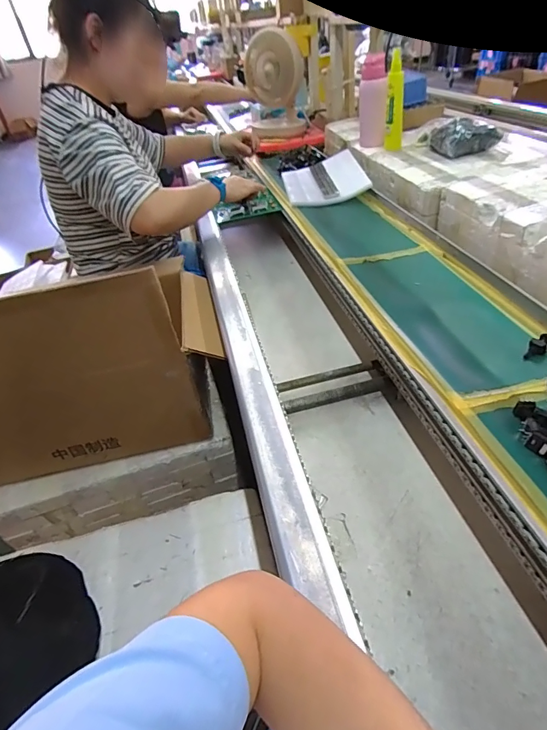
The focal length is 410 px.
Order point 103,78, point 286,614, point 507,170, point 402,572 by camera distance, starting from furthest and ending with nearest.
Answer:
1. point 103,78
2. point 507,170
3. point 402,572
4. point 286,614

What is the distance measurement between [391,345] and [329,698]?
420mm

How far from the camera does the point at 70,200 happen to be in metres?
1.011

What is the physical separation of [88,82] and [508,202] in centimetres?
94.6

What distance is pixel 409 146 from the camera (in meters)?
1.129

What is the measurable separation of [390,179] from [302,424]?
737mm

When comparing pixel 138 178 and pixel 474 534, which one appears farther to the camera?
pixel 138 178

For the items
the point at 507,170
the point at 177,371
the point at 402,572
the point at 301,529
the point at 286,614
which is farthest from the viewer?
the point at 507,170

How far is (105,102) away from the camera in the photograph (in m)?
1.019

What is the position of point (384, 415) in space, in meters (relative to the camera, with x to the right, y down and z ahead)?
(0.167, 0.076, 0.619)

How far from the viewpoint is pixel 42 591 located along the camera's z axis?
569 mm

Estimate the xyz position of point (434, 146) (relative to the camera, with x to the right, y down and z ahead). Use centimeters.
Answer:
(40.0, -54.3, 102.7)

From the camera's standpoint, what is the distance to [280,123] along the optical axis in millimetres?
1580

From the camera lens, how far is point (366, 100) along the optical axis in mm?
1119

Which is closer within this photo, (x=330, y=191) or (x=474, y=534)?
(x=474, y=534)

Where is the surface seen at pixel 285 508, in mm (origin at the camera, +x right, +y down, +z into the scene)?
(11, 136, 392)

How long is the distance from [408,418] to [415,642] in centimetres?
28.3

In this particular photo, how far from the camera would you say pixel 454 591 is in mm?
424

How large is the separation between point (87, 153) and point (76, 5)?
35.0 cm

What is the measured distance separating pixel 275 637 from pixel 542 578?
0.837ft

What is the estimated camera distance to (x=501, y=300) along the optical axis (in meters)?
0.621

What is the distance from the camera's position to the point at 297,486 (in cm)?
40.7
